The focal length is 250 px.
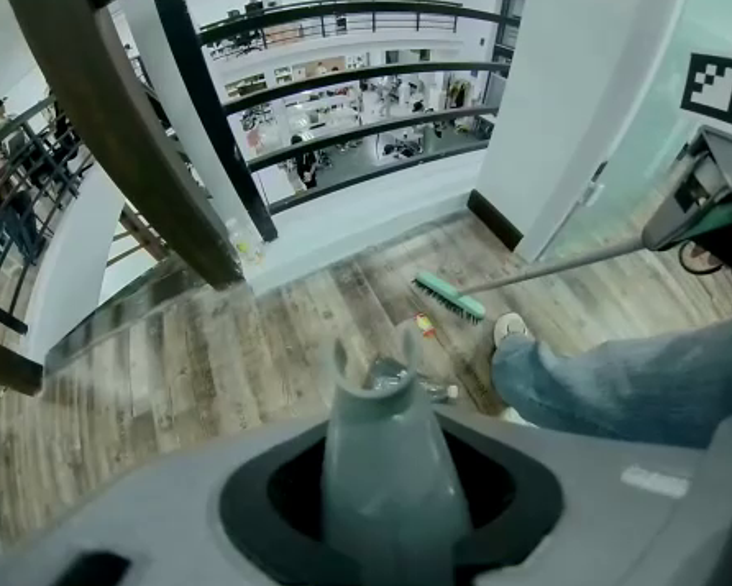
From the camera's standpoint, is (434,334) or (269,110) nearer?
(434,334)

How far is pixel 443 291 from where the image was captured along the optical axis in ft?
2.290

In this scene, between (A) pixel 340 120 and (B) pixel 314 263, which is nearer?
(B) pixel 314 263

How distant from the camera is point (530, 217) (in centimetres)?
76.6

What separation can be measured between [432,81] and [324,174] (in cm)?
368.5

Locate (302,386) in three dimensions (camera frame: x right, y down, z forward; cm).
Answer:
(-19.0, 28.0, 71.0)

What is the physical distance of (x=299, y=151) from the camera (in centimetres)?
66.4

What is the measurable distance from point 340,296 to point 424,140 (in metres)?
5.176

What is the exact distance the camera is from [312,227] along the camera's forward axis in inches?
35.28

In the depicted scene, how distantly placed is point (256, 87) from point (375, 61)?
9.207 ft

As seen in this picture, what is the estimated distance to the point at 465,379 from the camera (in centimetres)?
68.6

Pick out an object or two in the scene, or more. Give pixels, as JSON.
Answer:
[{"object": "grey dustpan handle", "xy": [386, 447]}]

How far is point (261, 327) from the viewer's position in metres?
0.812

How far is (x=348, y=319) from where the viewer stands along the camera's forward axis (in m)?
0.808

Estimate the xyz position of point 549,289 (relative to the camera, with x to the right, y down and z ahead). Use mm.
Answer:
(700, -11, 815)

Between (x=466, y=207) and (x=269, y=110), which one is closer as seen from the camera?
(x=466, y=207)

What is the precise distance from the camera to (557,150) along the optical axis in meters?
0.554

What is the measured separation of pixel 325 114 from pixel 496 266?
22.680ft
